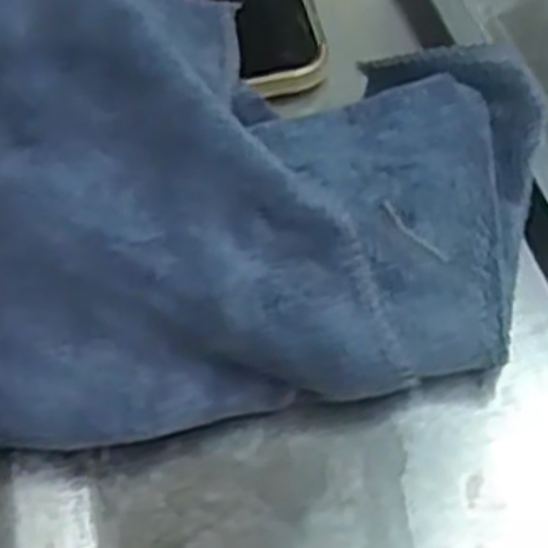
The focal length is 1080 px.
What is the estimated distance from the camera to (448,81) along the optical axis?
32.6cm

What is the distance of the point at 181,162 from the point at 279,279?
43 mm

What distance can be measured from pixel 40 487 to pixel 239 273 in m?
0.081

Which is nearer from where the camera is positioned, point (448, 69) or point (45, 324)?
point (45, 324)

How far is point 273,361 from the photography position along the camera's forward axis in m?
0.296

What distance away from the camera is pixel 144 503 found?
306 millimetres

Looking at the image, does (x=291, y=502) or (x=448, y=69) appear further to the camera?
(x=448, y=69)

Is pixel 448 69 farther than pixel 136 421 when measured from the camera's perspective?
Yes

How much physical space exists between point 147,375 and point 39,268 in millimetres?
41

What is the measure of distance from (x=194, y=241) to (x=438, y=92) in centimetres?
9.0

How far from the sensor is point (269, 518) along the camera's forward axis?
0.299 m

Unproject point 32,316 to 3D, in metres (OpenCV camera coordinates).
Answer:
(-0.064, 0.011, 0.294)

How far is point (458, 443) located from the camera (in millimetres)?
307

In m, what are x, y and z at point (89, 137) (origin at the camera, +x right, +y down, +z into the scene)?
(-0.053, -0.039, 0.310)

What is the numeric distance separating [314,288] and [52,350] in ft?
0.234

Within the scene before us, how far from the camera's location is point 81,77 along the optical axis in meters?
0.318

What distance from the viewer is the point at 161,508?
0.999ft

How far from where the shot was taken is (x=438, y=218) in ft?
1.029

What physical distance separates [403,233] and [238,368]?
0.061 meters

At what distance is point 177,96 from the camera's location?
1.004ft

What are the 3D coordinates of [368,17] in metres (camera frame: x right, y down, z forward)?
(0.038, -0.104, 0.429)
